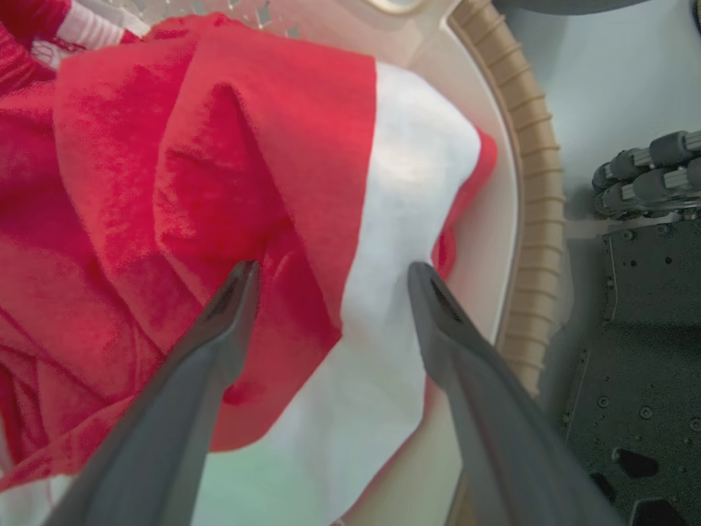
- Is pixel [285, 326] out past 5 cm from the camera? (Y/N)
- Y
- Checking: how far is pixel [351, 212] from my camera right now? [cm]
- 10.6 cm
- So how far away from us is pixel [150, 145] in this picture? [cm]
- 10.8 cm
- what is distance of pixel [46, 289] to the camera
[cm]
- 10.4 cm
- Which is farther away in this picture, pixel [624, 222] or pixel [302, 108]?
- Pixel [624, 222]
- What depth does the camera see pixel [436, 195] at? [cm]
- 11.2 cm
